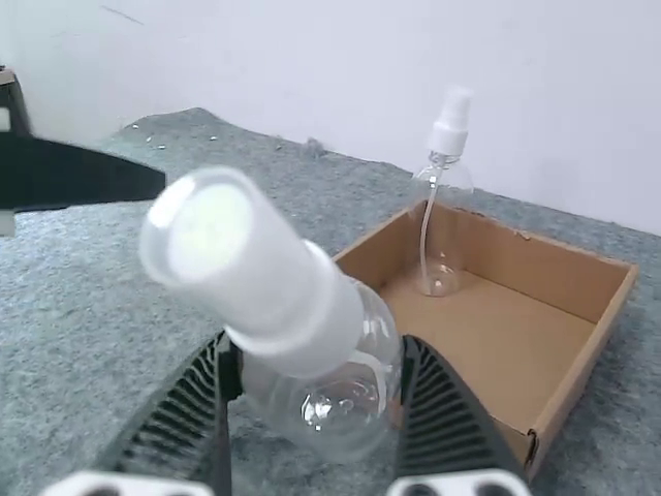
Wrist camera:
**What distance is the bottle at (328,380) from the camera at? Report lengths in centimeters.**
about 11.3 centimeters

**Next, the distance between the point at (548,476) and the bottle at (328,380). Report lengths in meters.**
about 0.209 meters

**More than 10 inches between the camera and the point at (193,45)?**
yes

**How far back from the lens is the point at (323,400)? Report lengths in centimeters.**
about 11.4 centimeters

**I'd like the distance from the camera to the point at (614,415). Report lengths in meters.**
about 0.285 meters

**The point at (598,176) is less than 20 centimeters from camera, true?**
no

